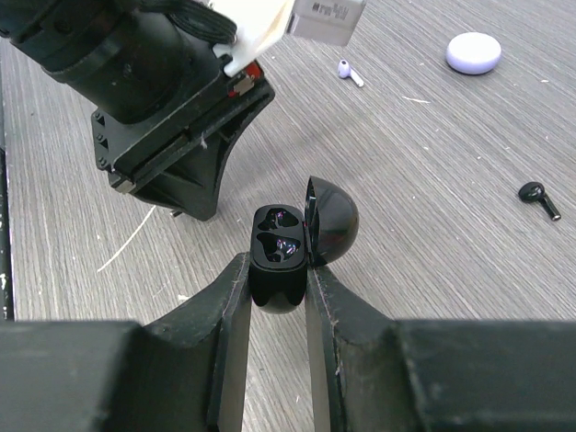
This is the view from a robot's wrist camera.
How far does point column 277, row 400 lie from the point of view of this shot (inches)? It's 8.3 inches away.
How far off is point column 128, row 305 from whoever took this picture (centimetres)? Its depth is about 24.9 centimetres.
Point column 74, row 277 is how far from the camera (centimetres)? I'd estimate 26.5 centimetres.
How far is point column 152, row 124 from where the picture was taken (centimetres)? Its depth is about 17.2 centimetres.
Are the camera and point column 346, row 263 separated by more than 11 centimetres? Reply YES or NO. YES
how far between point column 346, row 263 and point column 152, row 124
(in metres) approx 0.155 metres
